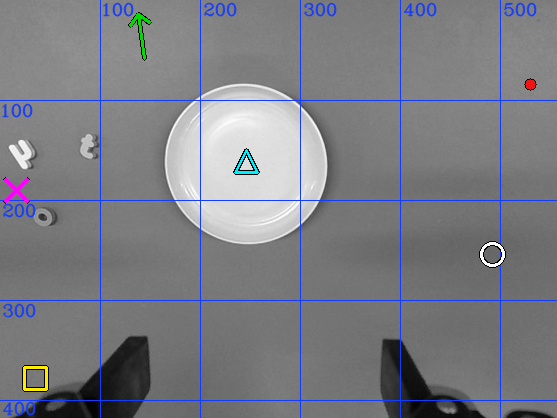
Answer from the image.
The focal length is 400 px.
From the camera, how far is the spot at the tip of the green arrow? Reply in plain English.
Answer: The camera sees the spot at the tip of the green arrow at a depth of 466 mm.
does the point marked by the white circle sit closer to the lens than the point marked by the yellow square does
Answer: Yep.
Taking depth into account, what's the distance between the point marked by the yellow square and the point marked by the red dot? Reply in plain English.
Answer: The direct distance between the point marked by the yellow square and the point marked by the red dot works out to 809 mm.
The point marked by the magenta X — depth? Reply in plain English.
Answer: Measured from the camera, the point marked by the magenta X is 533 mm away.
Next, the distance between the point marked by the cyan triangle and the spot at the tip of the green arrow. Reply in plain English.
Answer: The Euclidean distance from the point marked by the cyan triangle to the spot at the tip of the green arrow measures 213 mm.
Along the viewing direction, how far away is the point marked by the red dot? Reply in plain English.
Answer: The distance from the camera to the point marked by the red dot is 467 mm.
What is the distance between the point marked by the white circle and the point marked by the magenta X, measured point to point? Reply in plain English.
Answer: The distance from the point marked by the white circle to the point marked by the magenta X is 645 mm.
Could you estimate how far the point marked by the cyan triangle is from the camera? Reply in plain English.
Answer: From the lens, the point marked by the cyan triangle is about 504 mm away.
